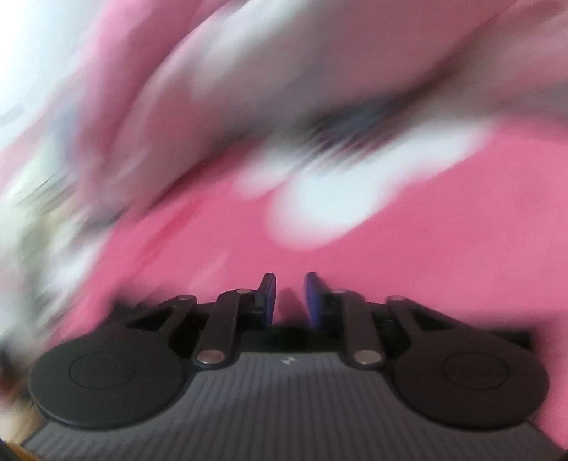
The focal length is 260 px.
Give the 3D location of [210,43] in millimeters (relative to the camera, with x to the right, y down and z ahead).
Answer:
(-68, -154, 189)

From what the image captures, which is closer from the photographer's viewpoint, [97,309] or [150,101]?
[150,101]

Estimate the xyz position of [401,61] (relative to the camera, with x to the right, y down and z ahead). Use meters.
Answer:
(0.075, -0.104, 0.141)

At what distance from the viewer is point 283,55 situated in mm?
159

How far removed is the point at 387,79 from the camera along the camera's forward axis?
166 mm

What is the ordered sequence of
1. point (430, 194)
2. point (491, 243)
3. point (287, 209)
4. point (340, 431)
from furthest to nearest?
point (287, 209)
point (430, 194)
point (491, 243)
point (340, 431)

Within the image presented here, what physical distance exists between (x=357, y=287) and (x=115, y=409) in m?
0.148

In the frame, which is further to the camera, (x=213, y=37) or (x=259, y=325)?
(x=213, y=37)

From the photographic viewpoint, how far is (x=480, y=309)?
0.109 m

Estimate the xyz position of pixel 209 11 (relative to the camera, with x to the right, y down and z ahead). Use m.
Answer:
(-0.073, -0.192, 0.181)

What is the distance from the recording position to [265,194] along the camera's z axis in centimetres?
26.9

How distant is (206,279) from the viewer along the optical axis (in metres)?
0.245

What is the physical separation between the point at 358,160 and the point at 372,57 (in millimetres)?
95

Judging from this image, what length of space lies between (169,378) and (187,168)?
360 millimetres

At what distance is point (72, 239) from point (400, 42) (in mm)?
688

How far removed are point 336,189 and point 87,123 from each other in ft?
1.109

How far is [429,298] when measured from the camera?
0.129 meters

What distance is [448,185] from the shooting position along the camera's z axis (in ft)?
0.524

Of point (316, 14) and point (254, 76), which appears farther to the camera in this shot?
point (254, 76)

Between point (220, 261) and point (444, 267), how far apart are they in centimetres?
19.5

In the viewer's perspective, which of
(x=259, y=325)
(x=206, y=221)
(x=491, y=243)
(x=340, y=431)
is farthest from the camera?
(x=206, y=221)

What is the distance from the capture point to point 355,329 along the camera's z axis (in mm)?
68

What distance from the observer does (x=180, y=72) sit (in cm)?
20.9
